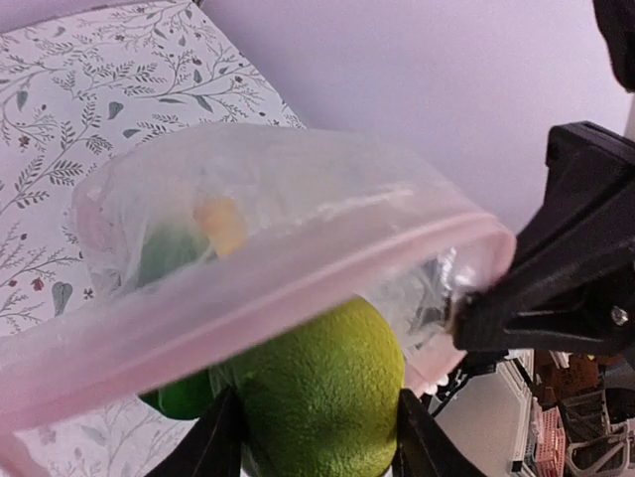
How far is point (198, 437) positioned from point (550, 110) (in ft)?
1.860

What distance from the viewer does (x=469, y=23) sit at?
39.4 cm

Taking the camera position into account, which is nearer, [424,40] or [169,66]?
[169,66]

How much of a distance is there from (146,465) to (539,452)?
1.304m

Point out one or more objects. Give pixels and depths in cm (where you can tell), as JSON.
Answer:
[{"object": "yellow-green lemon", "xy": [317, 394], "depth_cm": 7.7}, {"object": "zipper strip", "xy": [237, 313]}]

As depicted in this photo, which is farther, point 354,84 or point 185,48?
point 354,84

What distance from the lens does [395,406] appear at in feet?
0.269

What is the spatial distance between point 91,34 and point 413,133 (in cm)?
52.3

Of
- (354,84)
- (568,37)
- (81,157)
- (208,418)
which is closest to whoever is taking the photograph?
(208,418)

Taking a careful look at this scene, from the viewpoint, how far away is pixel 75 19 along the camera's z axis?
330mm

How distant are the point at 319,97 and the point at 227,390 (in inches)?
22.15

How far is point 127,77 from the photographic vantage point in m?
0.360

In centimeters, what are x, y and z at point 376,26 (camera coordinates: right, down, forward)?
(9.7, -32.7, 45.9)

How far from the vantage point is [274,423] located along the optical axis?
77 millimetres

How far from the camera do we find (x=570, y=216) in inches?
3.03

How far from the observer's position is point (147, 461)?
0.736 feet

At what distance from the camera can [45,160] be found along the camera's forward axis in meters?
0.262

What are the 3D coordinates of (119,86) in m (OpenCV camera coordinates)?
(-0.245, -0.184, 0.349)
